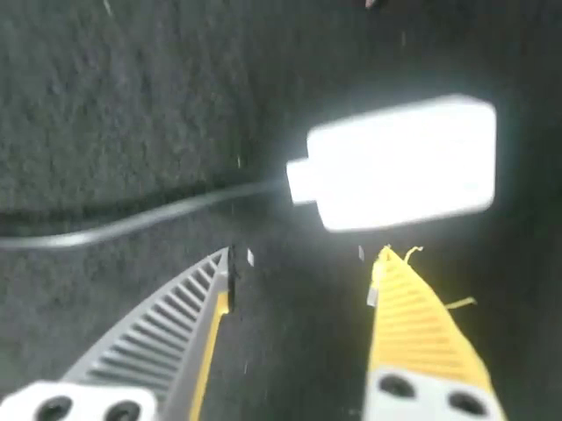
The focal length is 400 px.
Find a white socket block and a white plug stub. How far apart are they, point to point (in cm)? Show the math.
White socket block: pixel (405, 161), depth ≈ 11.7 cm
White plug stub: pixel (302, 180), depth ≈ 13.0 cm
Difference across the image ≈ 2.9 cm
Depth difference = 13.0 - 11.7 = 1.3 cm
Total distance = sqrt(difference across the image^2 + depth difference^2) = sqrt(2.9^2 + 1.3^2) = 3.2 cm
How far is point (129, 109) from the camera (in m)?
0.130
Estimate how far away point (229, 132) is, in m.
0.133
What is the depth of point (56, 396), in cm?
7.0
